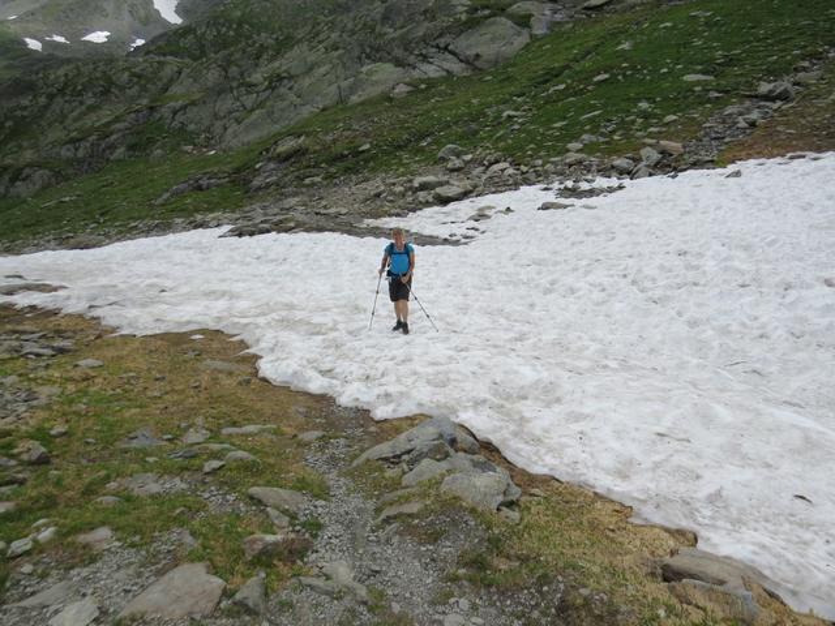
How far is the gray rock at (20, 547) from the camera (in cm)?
622.7
